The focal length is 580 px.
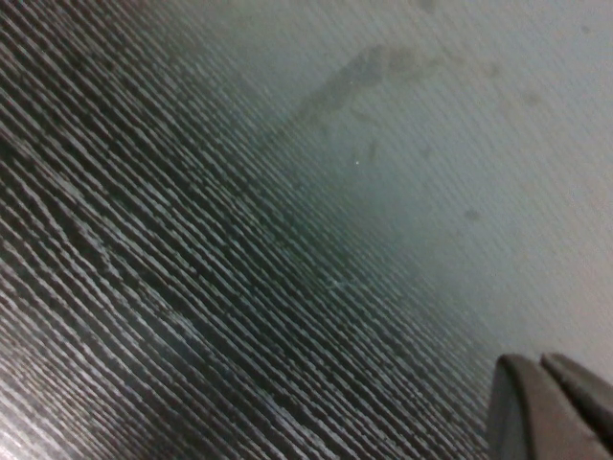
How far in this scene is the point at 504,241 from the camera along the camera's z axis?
0.30 metres

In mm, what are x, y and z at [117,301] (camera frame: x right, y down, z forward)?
(-78, 25, 243)

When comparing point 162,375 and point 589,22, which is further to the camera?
point 589,22

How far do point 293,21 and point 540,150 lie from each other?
14.6cm

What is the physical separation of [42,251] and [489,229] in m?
0.21

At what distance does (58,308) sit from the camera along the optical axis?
0.24 m

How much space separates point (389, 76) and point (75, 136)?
0.14m

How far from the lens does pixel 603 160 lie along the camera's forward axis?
0.32 m

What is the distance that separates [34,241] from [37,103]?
0.06 m

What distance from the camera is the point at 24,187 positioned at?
9.14 inches

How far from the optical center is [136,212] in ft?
0.81

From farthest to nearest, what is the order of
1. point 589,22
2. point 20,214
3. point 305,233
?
point 589,22, point 305,233, point 20,214

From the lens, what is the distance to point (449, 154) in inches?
11.47

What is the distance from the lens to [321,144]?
0.887 ft

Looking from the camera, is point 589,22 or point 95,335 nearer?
point 95,335

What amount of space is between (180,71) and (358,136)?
86 mm

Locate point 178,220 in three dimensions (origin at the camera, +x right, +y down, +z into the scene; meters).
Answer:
(-0.054, -0.009, 0.251)

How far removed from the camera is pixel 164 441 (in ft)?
0.82

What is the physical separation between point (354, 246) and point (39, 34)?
0.16 m

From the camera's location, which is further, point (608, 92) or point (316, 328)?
point (608, 92)

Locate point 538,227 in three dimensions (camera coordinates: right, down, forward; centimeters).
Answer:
(12.3, -0.8, 30.9)

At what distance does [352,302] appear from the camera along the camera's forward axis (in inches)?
10.83

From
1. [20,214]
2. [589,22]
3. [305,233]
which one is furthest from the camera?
[589,22]
